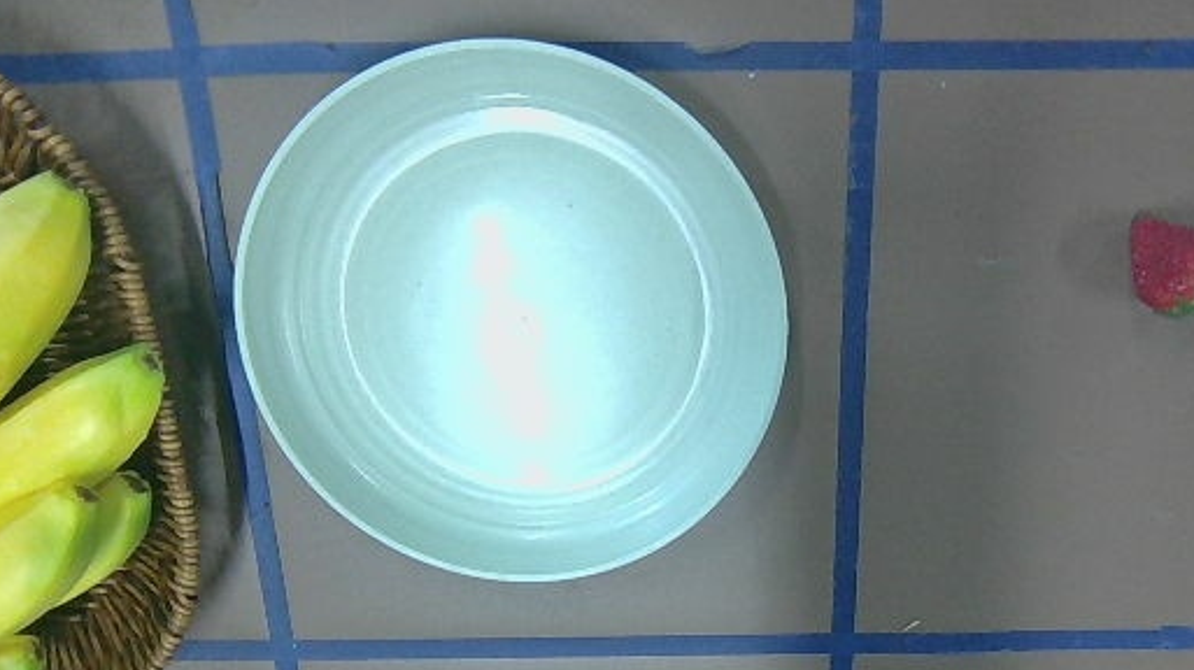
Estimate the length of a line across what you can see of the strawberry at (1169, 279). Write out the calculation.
Physical size ≈ 3.2 cm
Edges: (1160, 313), (1185, 225)
Size in pixels = √((1185 − 1160)² + (313 − 225)²) = 91 px
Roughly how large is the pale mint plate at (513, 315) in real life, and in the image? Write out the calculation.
Physical size ≈ 19.6 cm
Edges: (236, 310), (785, 310)
Size in pixels = 785 − 236 = 549 px
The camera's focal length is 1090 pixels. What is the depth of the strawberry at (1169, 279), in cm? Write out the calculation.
Depth = focal length × physical size ÷ size in pixels = 1090 × 3.2 ÷ 91 = 38.3 cm
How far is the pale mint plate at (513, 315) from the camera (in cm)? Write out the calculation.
Depth = focal length × physical size ÷ size in pixels = 1090 × 19.6 ÷ 549 = 38.9 cm
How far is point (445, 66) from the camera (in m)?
0.364
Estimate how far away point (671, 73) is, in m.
0.385
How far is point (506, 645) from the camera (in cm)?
46.6
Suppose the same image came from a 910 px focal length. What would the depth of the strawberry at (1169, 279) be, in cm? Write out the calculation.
Depth = focal length × physical size ÷ size in pixels = 910 × 3.2 ÷ 91 = 32.0 cm
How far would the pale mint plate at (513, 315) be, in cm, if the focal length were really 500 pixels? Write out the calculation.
Depth = focal length × physical size ÷ size in pixels = 500 × 19.6 ÷ 549 = 17.9 cm
